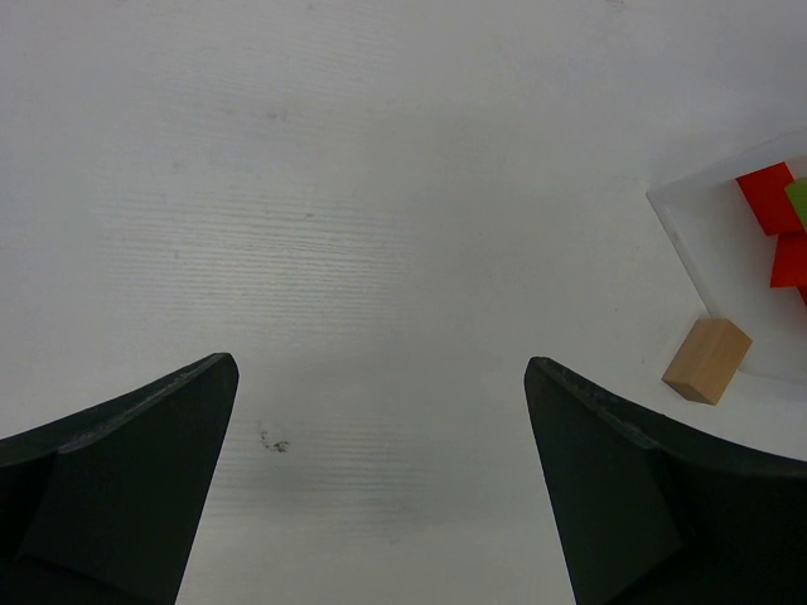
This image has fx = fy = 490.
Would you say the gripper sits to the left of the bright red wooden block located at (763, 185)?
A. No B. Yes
B
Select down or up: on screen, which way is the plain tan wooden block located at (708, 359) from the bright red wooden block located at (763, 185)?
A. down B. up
A
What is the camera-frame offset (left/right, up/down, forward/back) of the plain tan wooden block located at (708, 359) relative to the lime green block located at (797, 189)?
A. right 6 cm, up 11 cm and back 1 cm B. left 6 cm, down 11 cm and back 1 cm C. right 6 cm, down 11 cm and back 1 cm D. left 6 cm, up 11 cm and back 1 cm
B
